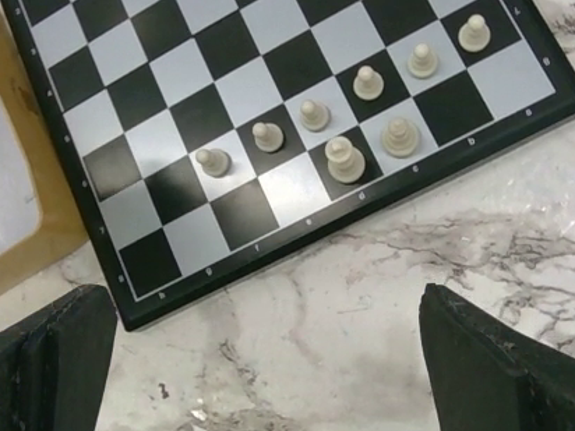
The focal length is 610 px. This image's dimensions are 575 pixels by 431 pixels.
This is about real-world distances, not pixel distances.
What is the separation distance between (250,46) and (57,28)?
0.131 meters

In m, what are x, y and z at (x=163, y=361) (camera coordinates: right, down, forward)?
(-0.074, 0.087, 0.360)

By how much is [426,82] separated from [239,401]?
20.5 cm

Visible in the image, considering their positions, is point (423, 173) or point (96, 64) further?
point (96, 64)

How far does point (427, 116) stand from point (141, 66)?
0.565 ft

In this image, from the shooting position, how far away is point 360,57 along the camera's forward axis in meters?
0.333

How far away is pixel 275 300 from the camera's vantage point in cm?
34.7

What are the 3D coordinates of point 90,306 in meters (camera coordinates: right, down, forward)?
(-0.043, 0.020, 0.132)

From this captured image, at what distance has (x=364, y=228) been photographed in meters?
0.339

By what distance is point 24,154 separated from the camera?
0.340m

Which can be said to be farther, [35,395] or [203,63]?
[203,63]

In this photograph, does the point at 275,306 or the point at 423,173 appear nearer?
the point at 423,173

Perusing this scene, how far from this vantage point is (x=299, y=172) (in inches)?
13.17

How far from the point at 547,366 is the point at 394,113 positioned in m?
0.247

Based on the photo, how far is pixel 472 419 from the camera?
0.108 metres

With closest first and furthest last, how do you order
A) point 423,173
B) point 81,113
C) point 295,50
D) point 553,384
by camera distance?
point 553,384
point 423,173
point 295,50
point 81,113

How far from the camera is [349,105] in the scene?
0.332m

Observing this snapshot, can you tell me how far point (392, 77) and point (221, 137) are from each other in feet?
0.332

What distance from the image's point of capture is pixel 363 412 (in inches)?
12.94

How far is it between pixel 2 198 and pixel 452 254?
28.7 centimetres

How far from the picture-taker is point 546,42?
311 millimetres

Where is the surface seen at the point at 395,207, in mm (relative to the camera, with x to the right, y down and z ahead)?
(60, -5, 336)

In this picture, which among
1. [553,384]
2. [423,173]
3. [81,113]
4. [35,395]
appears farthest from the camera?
[81,113]
